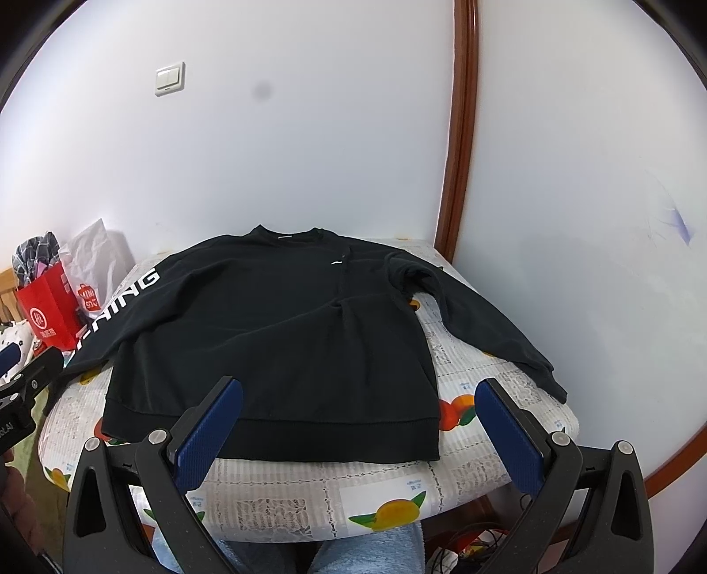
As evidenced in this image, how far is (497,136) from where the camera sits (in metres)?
0.510

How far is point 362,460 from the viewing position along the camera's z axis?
0.888ft

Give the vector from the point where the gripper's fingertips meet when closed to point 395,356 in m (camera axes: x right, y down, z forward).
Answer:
(0.052, 0.046, 0.268)

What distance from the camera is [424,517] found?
0.769 feet

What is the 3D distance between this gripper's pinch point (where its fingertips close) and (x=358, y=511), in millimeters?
203

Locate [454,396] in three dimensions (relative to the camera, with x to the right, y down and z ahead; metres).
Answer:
(0.133, 0.134, 0.352)

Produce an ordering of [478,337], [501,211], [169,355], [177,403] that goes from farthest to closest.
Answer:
[501,211], [478,337], [169,355], [177,403]

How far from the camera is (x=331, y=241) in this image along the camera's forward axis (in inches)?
27.91

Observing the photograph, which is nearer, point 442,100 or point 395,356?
point 395,356

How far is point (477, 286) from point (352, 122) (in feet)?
1.824

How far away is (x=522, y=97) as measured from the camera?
0.390 metres

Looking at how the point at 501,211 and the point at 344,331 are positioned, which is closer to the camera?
the point at 344,331

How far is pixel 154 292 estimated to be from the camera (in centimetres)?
46.0

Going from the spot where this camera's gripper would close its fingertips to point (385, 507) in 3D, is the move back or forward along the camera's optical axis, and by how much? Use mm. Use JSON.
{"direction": "forward", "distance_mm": 97}

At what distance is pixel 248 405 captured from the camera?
31.2 centimetres

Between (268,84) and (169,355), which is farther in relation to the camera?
(268,84)

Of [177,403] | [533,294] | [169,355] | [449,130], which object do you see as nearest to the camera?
[177,403]

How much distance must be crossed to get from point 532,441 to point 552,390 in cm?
40.1

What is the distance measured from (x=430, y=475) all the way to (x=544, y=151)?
0.590 metres

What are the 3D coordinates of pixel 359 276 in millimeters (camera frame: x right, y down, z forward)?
(-1, -52, 580)

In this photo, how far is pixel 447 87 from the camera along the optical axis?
1.837 ft

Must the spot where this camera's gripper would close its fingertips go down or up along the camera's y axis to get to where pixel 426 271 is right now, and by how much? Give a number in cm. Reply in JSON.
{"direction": "up", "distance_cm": 8.9}

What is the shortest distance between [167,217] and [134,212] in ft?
0.411

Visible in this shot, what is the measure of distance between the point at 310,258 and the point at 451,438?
1.629 ft

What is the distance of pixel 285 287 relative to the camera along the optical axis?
21.34 inches

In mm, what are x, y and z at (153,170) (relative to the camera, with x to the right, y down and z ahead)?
(-567, -361, 531)

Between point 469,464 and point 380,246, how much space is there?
0.558 meters
